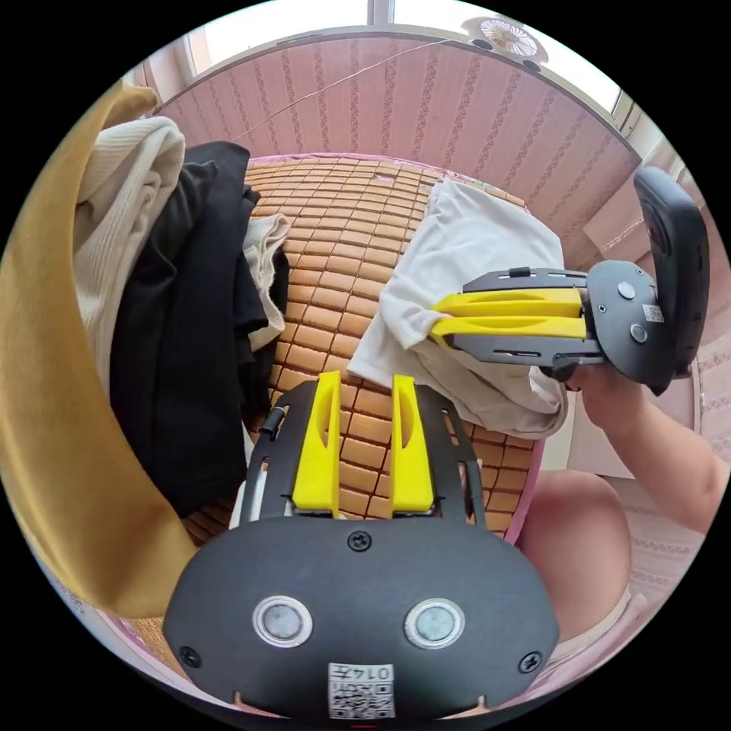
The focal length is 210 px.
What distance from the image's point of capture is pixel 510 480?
0.602 ft

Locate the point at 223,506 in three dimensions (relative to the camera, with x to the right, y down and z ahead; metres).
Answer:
(-0.160, 0.147, 0.177)

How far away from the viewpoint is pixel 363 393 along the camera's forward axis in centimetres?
20.4

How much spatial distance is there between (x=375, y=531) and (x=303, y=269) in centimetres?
26.5

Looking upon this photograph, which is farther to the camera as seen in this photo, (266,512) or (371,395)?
(371,395)

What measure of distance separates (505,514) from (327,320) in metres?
0.289

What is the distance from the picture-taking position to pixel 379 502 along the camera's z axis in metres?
0.182

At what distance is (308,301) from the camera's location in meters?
0.226

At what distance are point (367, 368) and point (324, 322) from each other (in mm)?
70

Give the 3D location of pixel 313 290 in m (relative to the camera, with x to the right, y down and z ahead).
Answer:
(-0.063, -0.093, 0.229)

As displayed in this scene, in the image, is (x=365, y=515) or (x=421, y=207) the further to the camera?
(x=421, y=207)

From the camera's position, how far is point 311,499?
0.202 feet

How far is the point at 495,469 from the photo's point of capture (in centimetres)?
18.7

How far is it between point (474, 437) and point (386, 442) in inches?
3.46

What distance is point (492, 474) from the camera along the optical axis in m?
0.186

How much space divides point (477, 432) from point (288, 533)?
0.646 ft

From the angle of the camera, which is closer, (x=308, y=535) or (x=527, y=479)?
(x=308, y=535)

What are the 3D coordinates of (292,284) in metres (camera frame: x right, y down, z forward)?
(-0.090, -0.104, 0.232)

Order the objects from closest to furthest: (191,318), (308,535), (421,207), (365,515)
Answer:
(308,535), (191,318), (365,515), (421,207)

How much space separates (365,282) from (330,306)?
1.96 inches

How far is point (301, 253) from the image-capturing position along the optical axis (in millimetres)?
242

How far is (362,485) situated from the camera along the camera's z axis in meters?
0.185

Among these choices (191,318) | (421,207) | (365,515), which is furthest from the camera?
(421,207)
